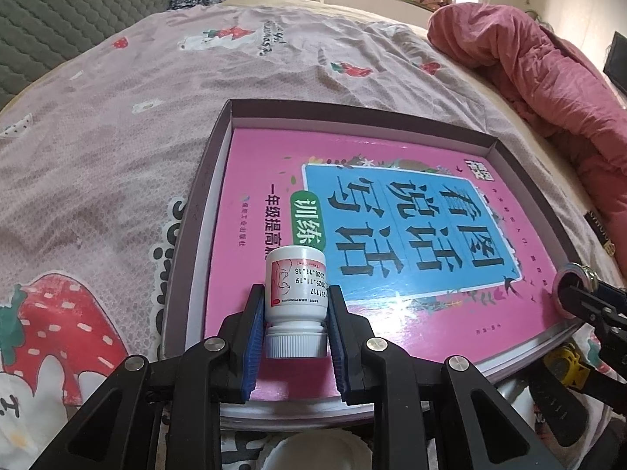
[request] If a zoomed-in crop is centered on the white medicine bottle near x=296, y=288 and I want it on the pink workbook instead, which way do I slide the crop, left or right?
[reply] Right
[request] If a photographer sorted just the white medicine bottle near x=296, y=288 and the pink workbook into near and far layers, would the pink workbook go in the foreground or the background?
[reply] The background
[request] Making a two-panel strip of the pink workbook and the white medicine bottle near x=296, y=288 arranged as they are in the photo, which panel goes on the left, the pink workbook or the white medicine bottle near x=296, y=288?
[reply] The white medicine bottle
